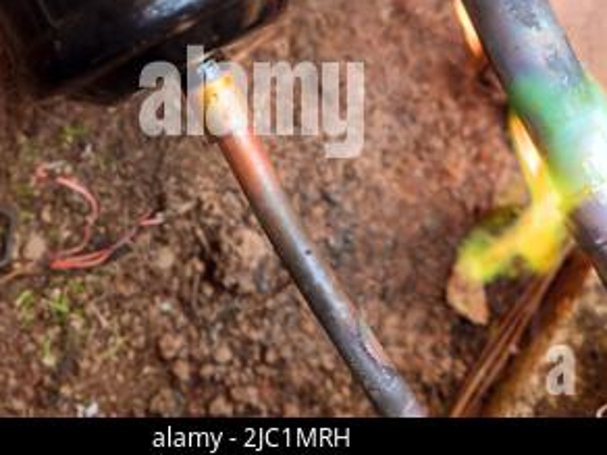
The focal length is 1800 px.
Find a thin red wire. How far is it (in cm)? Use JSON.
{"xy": [90, 223], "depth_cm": 51.7}
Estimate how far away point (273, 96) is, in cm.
53.3
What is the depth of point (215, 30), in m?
0.440
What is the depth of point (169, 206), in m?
0.522
